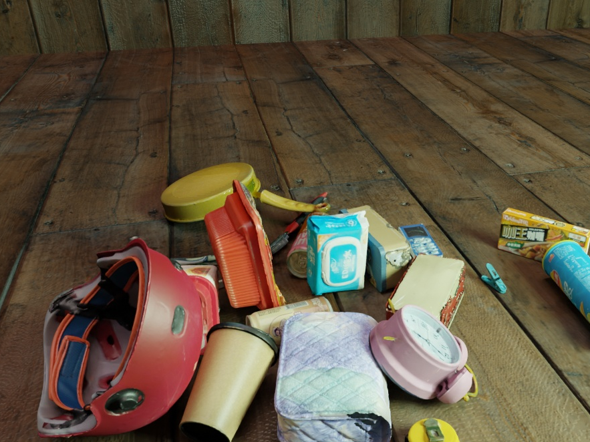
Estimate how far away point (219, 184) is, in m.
1.160
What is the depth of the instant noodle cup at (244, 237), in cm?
91.4
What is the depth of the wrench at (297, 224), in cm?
116.4
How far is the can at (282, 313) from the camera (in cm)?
86.5
